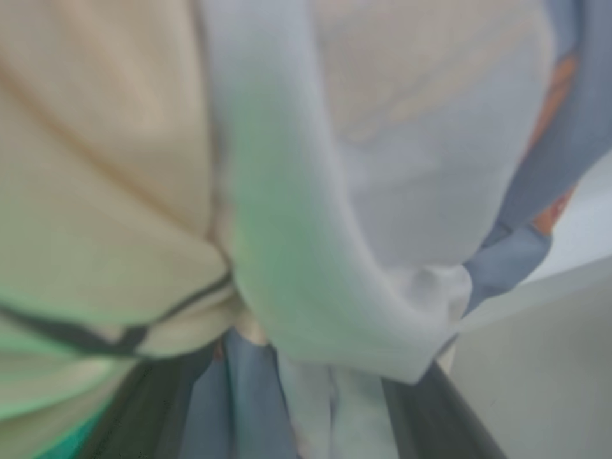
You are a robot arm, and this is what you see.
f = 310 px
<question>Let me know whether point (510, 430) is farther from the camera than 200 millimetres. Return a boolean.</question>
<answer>true</answer>
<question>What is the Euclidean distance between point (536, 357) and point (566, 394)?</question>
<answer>Approximately 5.9 centimetres.</answer>
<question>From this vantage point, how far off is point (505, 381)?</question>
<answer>40.1 centimetres, roughly.</answer>
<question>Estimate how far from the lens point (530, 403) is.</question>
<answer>It's roughly 39.7 centimetres from the lens.</answer>
